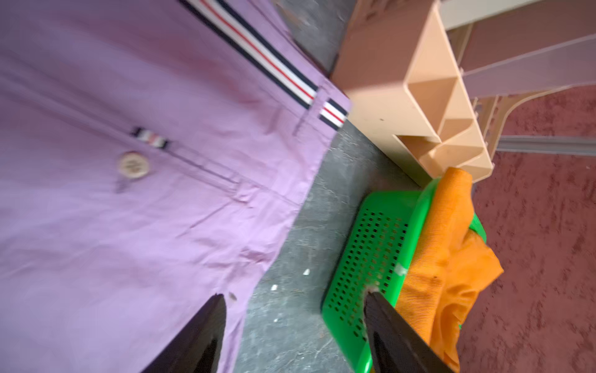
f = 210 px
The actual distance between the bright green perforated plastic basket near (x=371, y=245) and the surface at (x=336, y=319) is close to 9.8 centimetres.
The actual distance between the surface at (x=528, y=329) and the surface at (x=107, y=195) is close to 89.6 centimetres.
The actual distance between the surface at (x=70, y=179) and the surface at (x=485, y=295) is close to 90.1 centimetres.
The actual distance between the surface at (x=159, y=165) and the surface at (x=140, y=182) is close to 1.5 centimetres.
